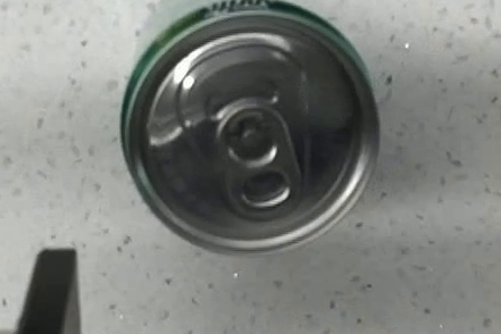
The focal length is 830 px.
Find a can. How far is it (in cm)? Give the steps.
Position in the image: (251, 118)
Edge pixels: (128, 83), (375, 161)
Size in the image = √((375 − 128)² + (161 − 83)²) = 259 px
Physical size ≈ 8.0 cm
Distance from the camera = focal length × physical size ÷ size in the image = 830 × 8.0 ÷ 259 = 25.6 cm
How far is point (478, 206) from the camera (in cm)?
30.0
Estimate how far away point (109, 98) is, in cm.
28.8
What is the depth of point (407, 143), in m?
0.29
